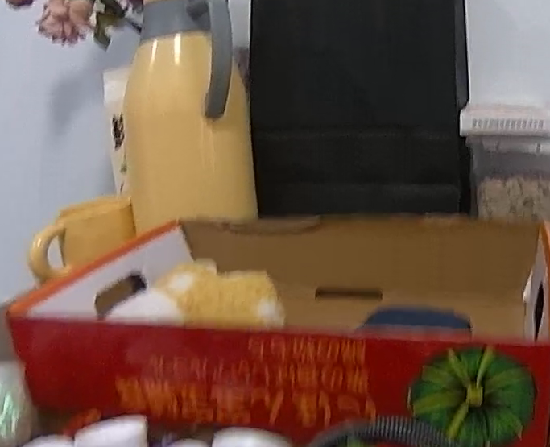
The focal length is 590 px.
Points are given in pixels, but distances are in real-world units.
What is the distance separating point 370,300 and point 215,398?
220 mm

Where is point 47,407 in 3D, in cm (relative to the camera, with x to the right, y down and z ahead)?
(-15.6, 11.2, 36.7)

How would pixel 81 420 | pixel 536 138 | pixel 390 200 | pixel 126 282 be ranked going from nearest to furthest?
1. pixel 81 420
2. pixel 126 282
3. pixel 536 138
4. pixel 390 200

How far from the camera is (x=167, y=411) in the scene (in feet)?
1.056

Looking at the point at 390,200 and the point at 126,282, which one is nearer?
the point at 126,282

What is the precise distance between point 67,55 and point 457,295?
0.795 meters

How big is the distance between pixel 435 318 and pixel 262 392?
5.66 inches

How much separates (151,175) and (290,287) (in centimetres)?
20.4

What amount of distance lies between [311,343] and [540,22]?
58.3 centimetres

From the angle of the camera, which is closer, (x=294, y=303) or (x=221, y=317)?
(x=221, y=317)

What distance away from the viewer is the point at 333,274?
509mm

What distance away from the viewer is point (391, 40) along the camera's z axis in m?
0.641

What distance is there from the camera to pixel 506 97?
703 millimetres

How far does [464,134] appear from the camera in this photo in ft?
1.925

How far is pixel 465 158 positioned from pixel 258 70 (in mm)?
269

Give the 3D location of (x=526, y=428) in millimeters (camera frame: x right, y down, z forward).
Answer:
(113, 92, 243)

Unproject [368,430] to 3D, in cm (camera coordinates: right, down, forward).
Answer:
(3.8, 8.6, 23.7)

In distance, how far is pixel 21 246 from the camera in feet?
3.641

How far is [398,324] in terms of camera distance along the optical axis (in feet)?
1.219

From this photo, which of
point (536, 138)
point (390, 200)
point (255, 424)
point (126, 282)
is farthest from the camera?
point (390, 200)

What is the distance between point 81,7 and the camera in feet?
2.230

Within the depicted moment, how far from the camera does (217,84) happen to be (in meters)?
0.576

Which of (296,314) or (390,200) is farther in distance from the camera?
(390,200)
